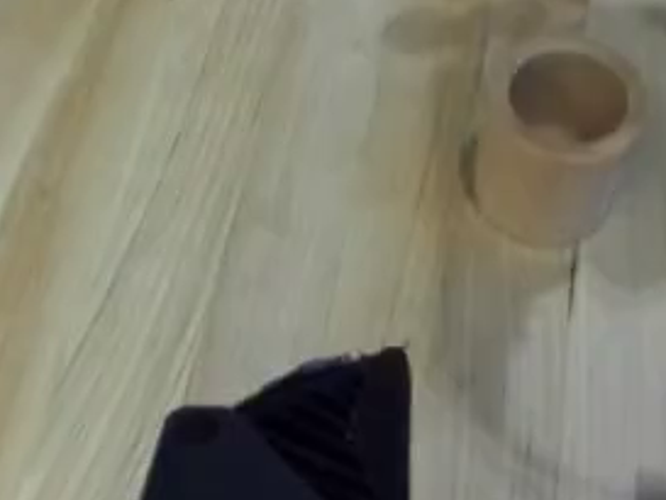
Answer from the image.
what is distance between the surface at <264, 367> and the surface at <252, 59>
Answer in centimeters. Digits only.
15.0

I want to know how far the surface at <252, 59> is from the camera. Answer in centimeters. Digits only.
40.7

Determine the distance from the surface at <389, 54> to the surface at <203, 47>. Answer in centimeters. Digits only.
8.3

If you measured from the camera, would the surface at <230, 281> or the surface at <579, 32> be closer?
surface at <230, 281>

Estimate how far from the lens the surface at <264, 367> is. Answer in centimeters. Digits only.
33.0

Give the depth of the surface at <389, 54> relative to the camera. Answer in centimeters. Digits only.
40.7

